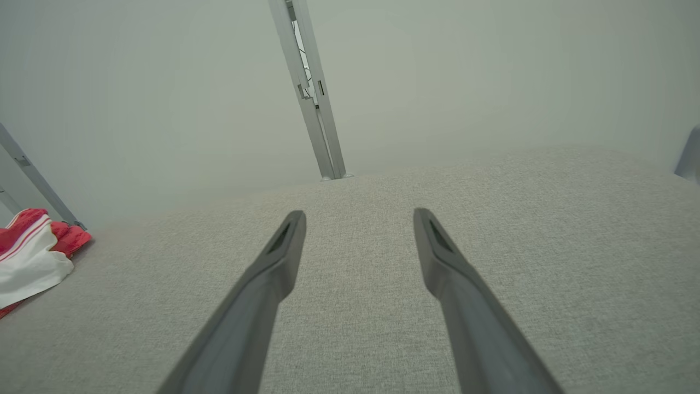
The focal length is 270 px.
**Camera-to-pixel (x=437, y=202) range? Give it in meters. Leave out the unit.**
0.352

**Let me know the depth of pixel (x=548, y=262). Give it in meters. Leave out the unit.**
0.244

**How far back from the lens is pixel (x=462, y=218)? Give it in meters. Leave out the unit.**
0.317

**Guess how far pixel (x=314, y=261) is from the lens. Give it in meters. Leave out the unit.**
0.299

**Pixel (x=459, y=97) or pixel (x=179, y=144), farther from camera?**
pixel (x=179, y=144)

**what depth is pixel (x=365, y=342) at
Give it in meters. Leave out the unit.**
0.214

